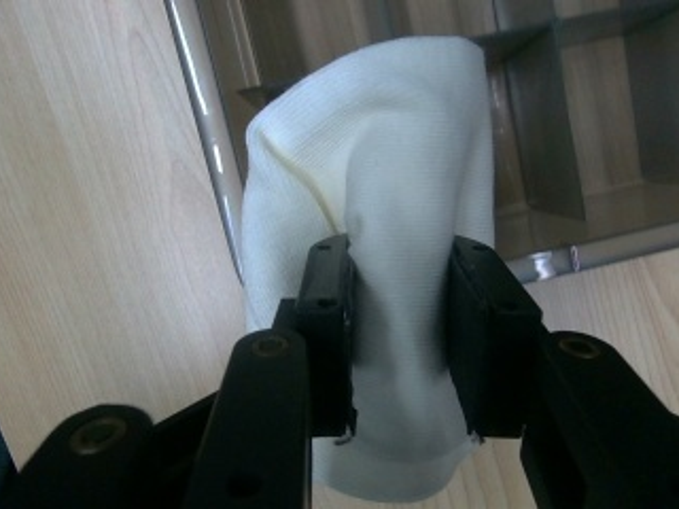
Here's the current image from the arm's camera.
Are the camera and the spot at (213, 336) separated by more than 10 cm? Answer in JSON.
Answer: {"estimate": true}
Is the spot at (616, 64) at less than 14 cm from the camera? Answer in JSON.
Answer: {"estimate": false}
Find the distance between the spot at (100, 474) and the spot at (461, 236). Report lengths in centimetres. Answer in JSON.
Answer: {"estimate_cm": 8.4}
Verify: the spot at (192, 399) has smaller depth from the camera than the spot at (259, 160). Answer in JSON.
Answer: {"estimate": false}
Is it the case that the spot at (100, 474) lies farther from the camera than the spot at (461, 236)? Answer in JSON.
Answer: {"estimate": false}
In three-dimensional space, how far apart are the spot at (111, 397) and the spot at (192, 399)? Report lengths in centimetres. Answer in JSON.
Answer: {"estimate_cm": 4.0}
